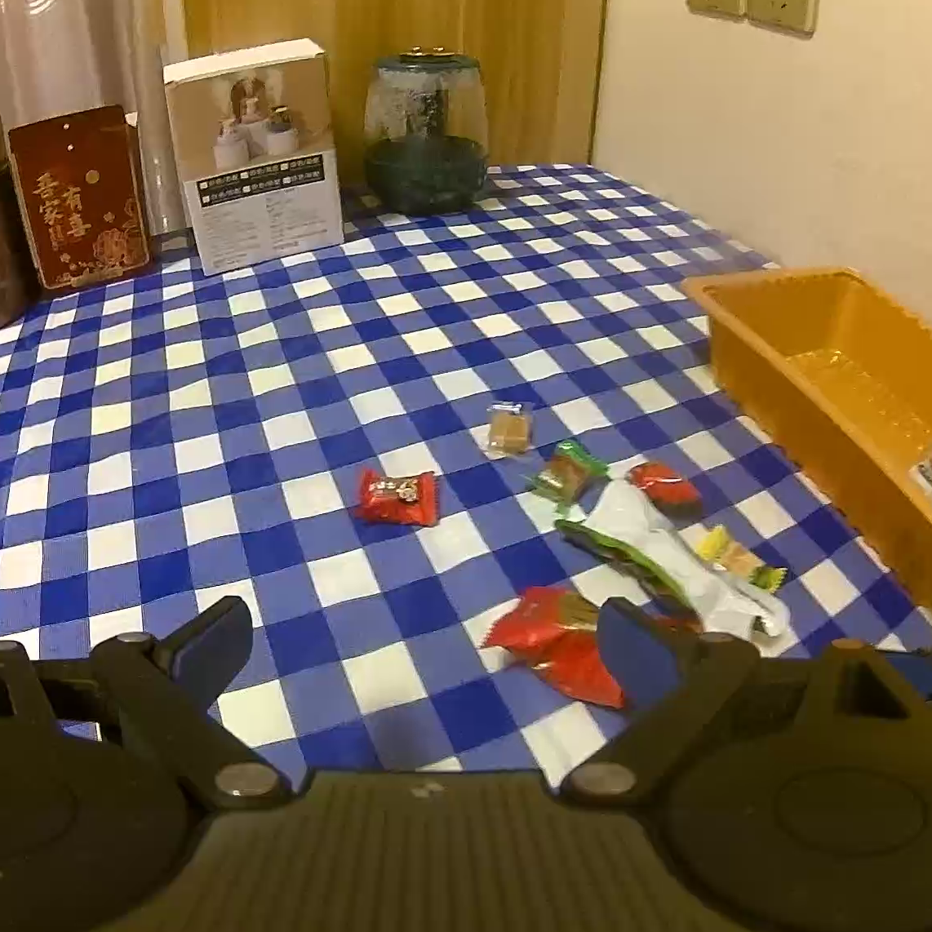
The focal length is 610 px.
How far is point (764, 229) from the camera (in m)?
0.544
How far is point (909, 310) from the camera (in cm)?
35.9
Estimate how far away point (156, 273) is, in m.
0.513
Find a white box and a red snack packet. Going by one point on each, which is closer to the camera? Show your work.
White box: pixel (248, 115), depth ≈ 42.9 cm
Red snack packet: pixel (407, 502), depth ≈ 29.9 cm
Compare the depths: 29.9 < 42.9
Closer: red snack packet
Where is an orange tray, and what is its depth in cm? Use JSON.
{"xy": [851, 383], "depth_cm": 39.1}
